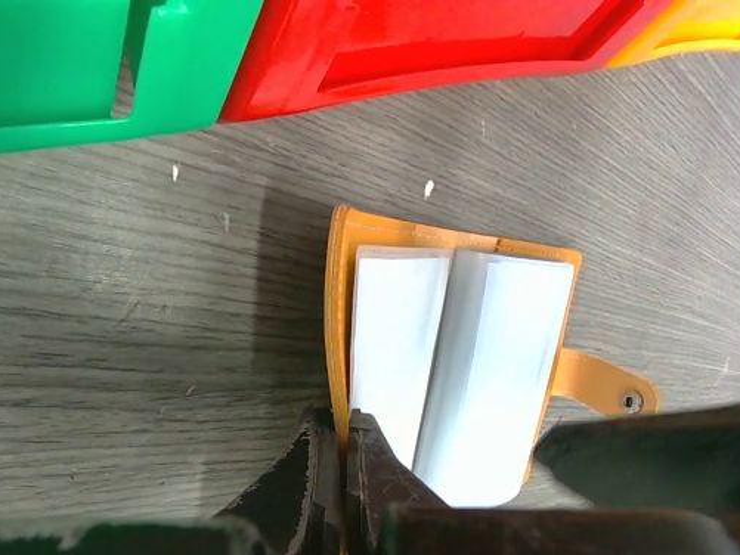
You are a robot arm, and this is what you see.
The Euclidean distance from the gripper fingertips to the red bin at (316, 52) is 9.0 centimeters.
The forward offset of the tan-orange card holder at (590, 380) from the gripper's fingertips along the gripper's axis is 6.0 centimeters.
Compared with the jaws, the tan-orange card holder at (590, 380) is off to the right.
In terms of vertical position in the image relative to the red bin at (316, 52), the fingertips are further down.
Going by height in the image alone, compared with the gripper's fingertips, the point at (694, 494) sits lower.
